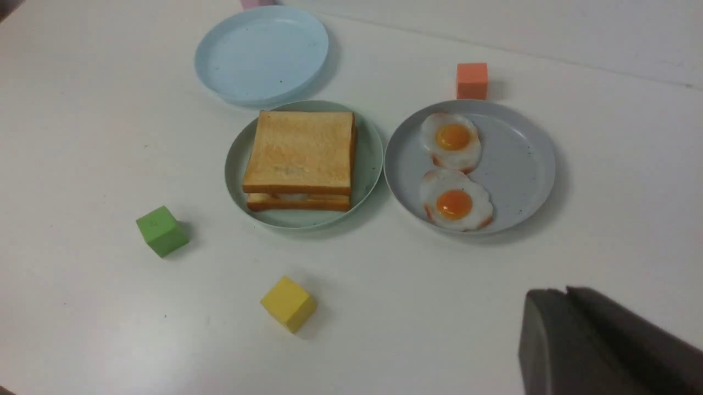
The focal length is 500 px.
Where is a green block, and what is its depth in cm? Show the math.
Position in the image: (160, 228)
Edges: (150, 212), (173, 250)
Span in pixels = √((173 - 150)² + (250 - 212)²) = 44 px
True span ≈ 4.8 cm
Depth = focal length · true span / span in pixels = 500 · 4.8 / 44 = 54.5 cm
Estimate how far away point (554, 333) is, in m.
0.091
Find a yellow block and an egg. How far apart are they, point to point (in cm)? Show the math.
Yellow block: pixel (289, 303), depth ≈ 47.3 cm
Egg: pixel (455, 199), depth ≈ 54.5 cm
Difference across the image ≈ 19.8 cm
Depth difference = 54.5 - 47.3 = 7.2 cm
Distance = √(difference across the image² + depth difference²) = √(19.8² + 7.2²) = 21.1 cm
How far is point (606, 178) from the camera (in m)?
0.555
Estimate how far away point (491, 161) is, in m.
0.576
